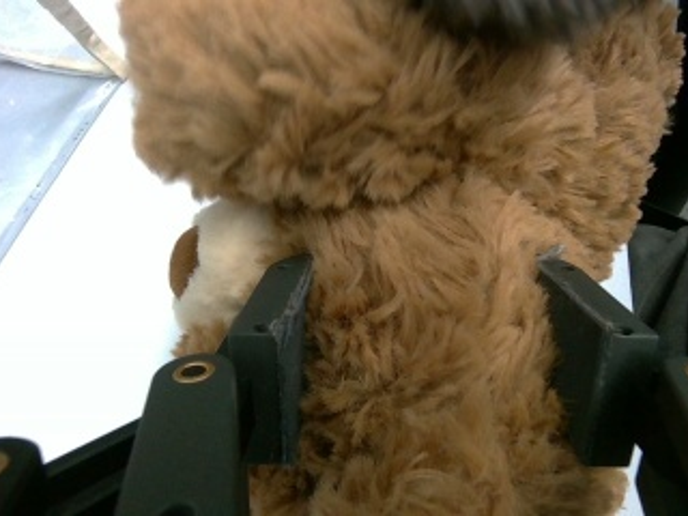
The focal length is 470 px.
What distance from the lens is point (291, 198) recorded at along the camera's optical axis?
0.099 meters

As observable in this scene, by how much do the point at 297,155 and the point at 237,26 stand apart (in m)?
0.025

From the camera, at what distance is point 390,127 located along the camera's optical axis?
0.320 feet

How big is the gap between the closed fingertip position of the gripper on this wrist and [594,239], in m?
0.060

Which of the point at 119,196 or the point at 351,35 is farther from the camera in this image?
the point at 119,196

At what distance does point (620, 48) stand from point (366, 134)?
3.73 inches

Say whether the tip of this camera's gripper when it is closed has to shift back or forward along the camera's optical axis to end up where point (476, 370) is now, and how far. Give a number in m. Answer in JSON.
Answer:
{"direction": "back", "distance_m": 0.029}

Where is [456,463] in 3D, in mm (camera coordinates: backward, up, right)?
(-77, -34, 19)

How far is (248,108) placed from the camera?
0.089 m

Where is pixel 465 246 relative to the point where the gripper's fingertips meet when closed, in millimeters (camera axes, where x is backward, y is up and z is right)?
(19, 9, 6)

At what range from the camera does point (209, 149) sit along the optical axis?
0.094 meters

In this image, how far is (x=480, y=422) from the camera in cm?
7.9

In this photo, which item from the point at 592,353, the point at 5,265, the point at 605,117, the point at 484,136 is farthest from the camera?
the point at 5,265

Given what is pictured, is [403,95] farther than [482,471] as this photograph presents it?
Yes

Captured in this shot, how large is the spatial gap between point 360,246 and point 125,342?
0.505 feet

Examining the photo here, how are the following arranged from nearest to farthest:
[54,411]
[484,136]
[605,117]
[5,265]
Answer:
[484,136] → [605,117] → [54,411] → [5,265]

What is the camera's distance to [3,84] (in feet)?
0.934

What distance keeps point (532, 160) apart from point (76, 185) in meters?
0.230

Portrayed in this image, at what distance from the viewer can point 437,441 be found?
0.079 meters

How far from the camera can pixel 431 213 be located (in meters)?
0.096

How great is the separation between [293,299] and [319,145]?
31 millimetres

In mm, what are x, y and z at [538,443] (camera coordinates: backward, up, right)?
(-80, -33, 35)

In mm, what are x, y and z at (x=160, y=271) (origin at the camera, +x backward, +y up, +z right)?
(-222, -6, -85)

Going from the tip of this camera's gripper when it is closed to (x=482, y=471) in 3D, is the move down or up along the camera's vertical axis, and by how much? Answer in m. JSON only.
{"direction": "down", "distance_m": 0.029}

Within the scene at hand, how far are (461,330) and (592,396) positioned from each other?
2.4 centimetres

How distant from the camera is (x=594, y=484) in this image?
0.261ft

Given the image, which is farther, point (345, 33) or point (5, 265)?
point (5, 265)
